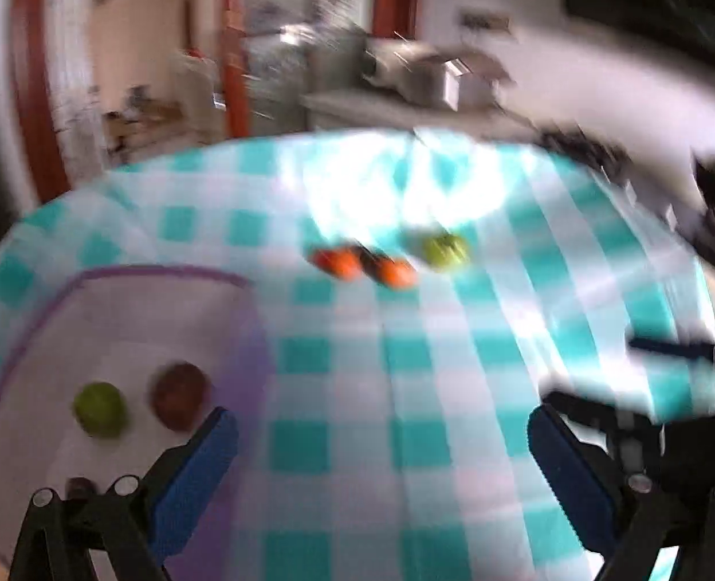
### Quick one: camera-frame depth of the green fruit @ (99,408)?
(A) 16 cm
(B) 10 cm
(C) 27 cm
(C)

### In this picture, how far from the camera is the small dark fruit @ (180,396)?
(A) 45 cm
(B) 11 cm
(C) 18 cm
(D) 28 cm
(D)

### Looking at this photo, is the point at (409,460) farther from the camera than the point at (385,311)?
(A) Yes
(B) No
(B)

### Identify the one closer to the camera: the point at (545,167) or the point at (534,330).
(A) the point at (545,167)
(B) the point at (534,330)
(B)

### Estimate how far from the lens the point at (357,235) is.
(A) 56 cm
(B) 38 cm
(A)

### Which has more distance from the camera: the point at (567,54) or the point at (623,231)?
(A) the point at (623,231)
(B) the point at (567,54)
(B)

